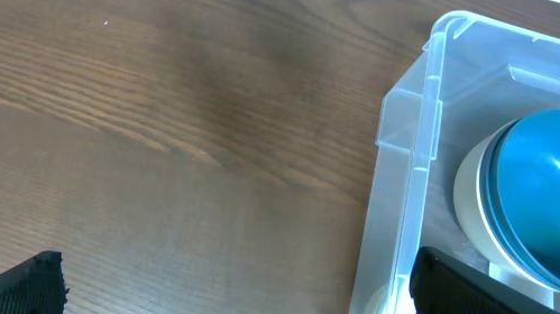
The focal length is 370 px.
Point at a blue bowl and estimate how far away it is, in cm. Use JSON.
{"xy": [535, 179], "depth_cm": 38.1}
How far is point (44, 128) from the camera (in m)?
0.393
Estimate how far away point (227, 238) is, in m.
0.378
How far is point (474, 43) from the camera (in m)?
0.330
